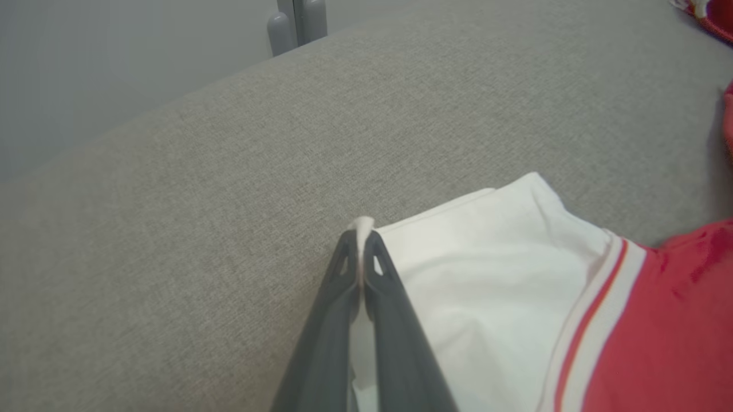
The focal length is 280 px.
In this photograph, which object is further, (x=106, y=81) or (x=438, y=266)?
(x=106, y=81)

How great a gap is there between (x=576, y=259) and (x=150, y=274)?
7.30 inches

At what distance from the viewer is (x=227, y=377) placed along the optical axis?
0.331 ft

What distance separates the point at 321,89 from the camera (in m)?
0.17

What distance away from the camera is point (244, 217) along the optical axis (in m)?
0.13

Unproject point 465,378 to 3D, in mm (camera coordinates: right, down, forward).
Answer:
(37, 59, 103)

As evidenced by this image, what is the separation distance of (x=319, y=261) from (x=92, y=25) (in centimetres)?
38.6

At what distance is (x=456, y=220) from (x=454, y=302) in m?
0.04

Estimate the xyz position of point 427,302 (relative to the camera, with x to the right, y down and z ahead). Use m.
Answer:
(0.025, 0.033, 0.114)

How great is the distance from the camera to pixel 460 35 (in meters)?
0.21

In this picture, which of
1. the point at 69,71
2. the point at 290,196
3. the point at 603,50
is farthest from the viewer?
the point at 69,71

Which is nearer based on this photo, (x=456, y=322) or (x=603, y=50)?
(x=456, y=322)

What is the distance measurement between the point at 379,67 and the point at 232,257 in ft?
0.50

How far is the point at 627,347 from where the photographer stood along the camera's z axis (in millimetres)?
109

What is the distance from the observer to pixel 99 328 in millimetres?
105

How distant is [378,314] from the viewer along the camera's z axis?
0.241 feet

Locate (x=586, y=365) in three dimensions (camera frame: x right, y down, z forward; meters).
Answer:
(0.086, 0.057, 0.106)

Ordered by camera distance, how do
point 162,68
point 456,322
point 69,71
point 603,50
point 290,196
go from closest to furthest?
point 456,322
point 290,196
point 603,50
point 69,71
point 162,68

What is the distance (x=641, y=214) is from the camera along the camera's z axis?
0.484 ft

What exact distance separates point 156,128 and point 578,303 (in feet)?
0.75

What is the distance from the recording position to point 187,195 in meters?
0.13

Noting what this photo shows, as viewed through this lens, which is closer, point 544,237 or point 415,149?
point 544,237

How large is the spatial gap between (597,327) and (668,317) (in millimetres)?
34
